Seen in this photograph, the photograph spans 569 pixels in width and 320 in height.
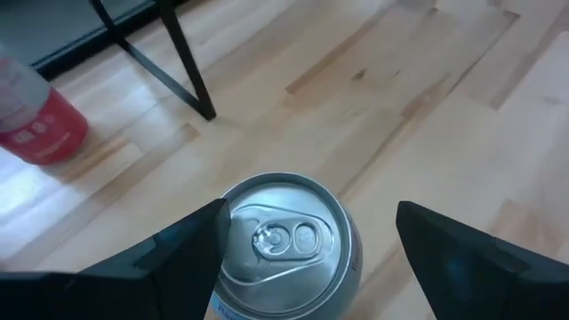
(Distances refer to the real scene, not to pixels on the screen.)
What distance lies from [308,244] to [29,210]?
273 mm

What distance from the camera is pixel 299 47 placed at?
1.075ft

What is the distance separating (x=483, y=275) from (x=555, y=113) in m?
0.290

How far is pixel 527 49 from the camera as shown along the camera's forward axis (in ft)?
0.989

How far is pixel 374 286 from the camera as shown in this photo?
0.673 ft

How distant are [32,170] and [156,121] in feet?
0.408

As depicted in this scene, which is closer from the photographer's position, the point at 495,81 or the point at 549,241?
the point at 549,241

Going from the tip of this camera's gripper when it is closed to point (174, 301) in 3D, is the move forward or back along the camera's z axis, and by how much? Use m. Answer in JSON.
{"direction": "back", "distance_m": 0.043}

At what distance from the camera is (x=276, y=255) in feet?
0.387

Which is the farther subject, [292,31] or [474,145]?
[292,31]

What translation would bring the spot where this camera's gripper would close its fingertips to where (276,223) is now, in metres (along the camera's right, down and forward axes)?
(-0.014, 0.007, 0.015)

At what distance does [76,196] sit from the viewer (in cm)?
25.8

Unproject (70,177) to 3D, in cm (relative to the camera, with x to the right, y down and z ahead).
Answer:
(-20.3, 1.4, 26.7)

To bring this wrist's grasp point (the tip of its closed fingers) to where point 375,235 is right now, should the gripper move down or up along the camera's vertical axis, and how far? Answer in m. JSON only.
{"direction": "down", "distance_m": 0.037}

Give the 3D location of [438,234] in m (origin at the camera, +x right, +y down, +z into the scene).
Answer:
(0.043, 0.020, 0.081)

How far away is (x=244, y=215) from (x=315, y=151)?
0.147 m

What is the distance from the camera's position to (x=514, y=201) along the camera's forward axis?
226 mm

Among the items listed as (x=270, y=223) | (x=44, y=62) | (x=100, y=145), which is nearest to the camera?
(x=270, y=223)

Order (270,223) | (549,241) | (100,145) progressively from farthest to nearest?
(100,145) > (549,241) > (270,223)

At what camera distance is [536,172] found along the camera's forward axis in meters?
0.236

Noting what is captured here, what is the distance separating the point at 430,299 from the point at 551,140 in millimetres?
256

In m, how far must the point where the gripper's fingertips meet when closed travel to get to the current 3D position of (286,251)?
0.022

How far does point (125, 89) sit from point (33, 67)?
0.130 metres

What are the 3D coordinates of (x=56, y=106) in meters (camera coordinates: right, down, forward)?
(-0.204, -0.050, 0.253)

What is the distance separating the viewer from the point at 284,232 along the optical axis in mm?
123

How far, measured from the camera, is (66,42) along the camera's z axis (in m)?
0.358

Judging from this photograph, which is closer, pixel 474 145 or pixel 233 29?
pixel 474 145
